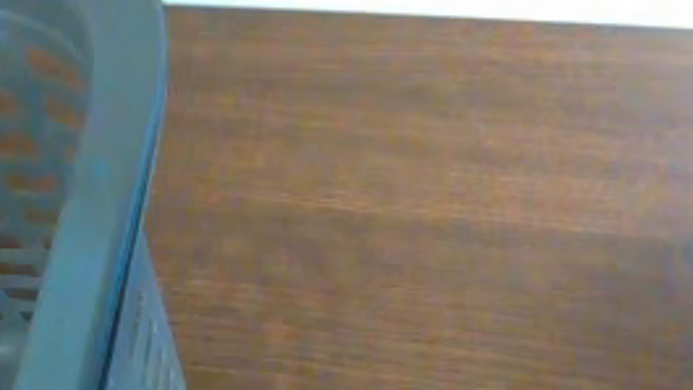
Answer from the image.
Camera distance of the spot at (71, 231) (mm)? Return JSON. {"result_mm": 195}
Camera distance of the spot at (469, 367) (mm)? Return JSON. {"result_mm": 455}
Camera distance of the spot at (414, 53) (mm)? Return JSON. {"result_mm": 567}
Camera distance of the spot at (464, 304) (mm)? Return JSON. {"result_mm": 473}
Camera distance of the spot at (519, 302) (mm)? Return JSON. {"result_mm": 473}
